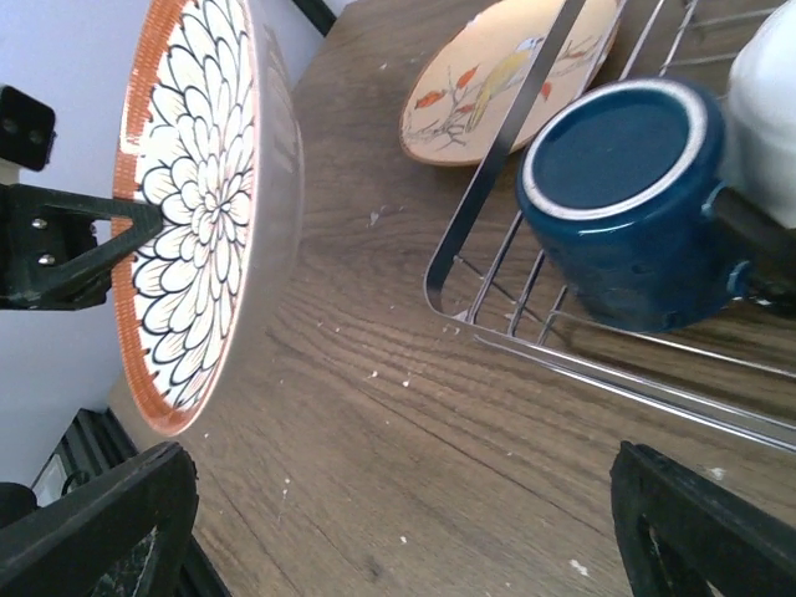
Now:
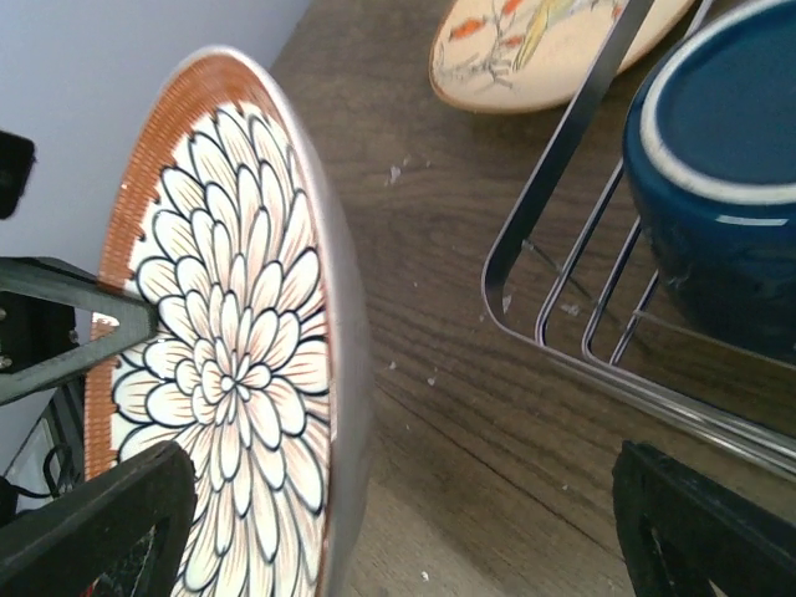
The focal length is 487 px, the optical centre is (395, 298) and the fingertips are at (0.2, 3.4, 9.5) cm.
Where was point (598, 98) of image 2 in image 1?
[505, 156]
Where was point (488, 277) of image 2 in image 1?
[428, 283]
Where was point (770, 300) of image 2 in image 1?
[617, 288]
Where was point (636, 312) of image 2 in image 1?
[552, 311]
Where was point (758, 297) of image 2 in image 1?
[611, 288]
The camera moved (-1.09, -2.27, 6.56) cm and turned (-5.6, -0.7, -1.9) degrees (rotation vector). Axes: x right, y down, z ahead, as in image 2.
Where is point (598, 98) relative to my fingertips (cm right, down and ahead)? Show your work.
Match in image 1: (505, 156)
Lens distortion: small
Without the rotation = (505, 156) rotated by (5.6, 0.7, 1.9) degrees = (521, 106)
Disparity in x = 521 - 598 = -77 px
Pixels from centre = 521 - 395 = 126 px
Depth = (focal length * move right - pixels from centre * move ahead) / disparity = (487 * (-1.09) - 126 * 6.56) / (-77) = (-530.83 - 826.56) / (-77) = -1357.39 / (-77) = 17.6 cm
Right of the camera = (x - centre x) * depth / focal length = (598 - 395) * 17.6 / 487 = 7.3 cm
Down from the camera = (y - centre y) * depth / focal length = (98 - 298) * 17.6 / 487 = -7.2 cm
Offset = (right, down, depth) - fingertips = (7.3, -7.2, 17.6) - (0.2, 3.4, 9.5) = (7.1, -10.6, 8.1) cm
Is that point where the fingertips would close? no
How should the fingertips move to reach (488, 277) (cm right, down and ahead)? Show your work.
Match in image 1: (428, 283)
Lens distortion: small
Without the rotation = (428, 283) rotated by (5.6, 0.7, 1.9) degrees = (436, 236)
Disparity in x = 436 - 488 = -52 px
Pixels from centre = 436 - 395 = 41 px
Depth = (focal length * move right - pixels from centre * move ahead) / disparity = (487 * (-1.09) - 41 * 6.56) / (-52) = (-530.83 - 268.96) / (-52) = -799.79 / (-52) = 15.4 cm
Right of the camera = (x - centre x) * depth / focal length = (488 - 395) * 15.4 / 487 = 2.9 cm
Down from the camera = (y - centre y) * depth / focal length = (277 - 298) * 15.4 / 487 = -0.7 cm
Offset = (right, down, depth) - fingertips = (2.9, -0.7, 15.4) - (0.2, 3.4, 9.5) = (2.7, -4.1, 5.9) cm
Is that point where the fingertips would close? no
